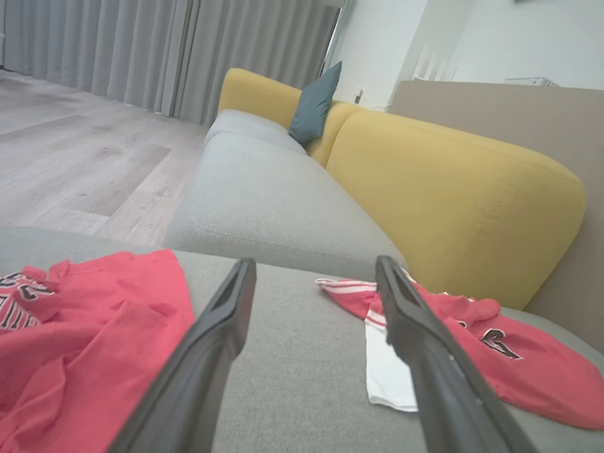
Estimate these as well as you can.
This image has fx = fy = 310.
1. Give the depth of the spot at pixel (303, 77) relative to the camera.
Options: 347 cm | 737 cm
347 cm
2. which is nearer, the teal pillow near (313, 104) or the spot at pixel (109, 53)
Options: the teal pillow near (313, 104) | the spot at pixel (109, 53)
the teal pillow near (313, 104)
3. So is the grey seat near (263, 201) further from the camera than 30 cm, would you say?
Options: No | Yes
Yes
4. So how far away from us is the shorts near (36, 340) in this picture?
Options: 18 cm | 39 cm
18 cm
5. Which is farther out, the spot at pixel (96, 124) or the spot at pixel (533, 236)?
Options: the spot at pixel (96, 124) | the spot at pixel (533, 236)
the spot at pixel (96, 124)
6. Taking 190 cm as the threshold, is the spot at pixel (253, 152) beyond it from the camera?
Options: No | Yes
No
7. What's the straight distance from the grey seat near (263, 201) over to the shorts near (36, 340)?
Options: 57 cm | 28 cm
57 cm
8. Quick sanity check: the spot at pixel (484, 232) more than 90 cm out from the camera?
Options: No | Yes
No
